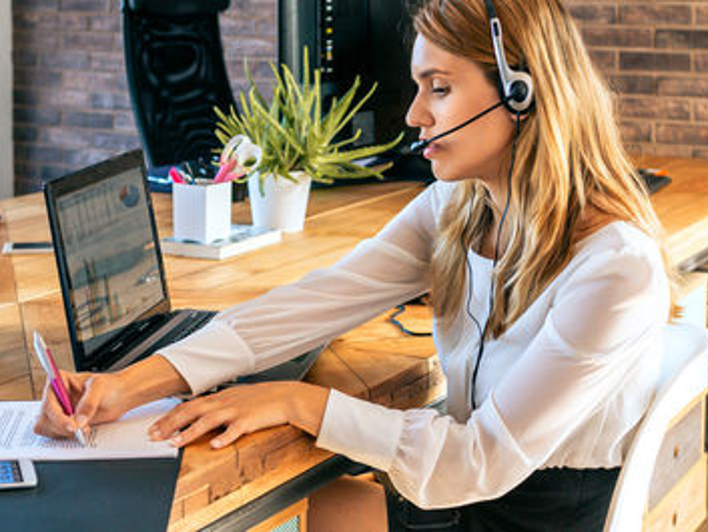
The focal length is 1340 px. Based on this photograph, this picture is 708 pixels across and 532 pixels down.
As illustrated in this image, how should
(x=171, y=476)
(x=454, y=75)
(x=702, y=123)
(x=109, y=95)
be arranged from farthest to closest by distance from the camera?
(x=109, y=95) > (x=702, y=123) > (x=454, y=75) > (x=171, y=476)

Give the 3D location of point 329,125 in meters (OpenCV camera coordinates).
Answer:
(-0.05, -0.27, 2.63)

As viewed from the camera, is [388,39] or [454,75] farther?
[388,39]

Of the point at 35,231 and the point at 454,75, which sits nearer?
the point at 454,75

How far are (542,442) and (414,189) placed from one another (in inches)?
71.0

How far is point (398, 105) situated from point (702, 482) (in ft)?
3.59

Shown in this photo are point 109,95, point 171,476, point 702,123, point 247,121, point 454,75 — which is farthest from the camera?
point 109,95

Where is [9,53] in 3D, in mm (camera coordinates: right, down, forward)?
(-1241, -767, 4762)

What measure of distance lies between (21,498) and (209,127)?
246 centimetres

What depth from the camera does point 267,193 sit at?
2.59 m

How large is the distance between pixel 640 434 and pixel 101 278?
0.67 m

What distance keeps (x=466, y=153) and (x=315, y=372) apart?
34cm

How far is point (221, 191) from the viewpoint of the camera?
7.93ft

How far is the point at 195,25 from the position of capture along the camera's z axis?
3.61 m

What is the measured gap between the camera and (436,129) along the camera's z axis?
1.69 metres

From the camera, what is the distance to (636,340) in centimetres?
151

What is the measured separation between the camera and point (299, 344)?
1.75m

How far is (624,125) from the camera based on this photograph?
4022 mm

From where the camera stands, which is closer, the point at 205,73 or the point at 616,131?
the point at 616,131

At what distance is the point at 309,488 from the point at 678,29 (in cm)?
266

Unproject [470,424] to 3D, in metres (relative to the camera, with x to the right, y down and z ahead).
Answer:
(0.13, 0.17, 1.50)

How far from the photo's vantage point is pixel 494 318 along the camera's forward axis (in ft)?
5.51

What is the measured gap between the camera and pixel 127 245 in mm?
1765
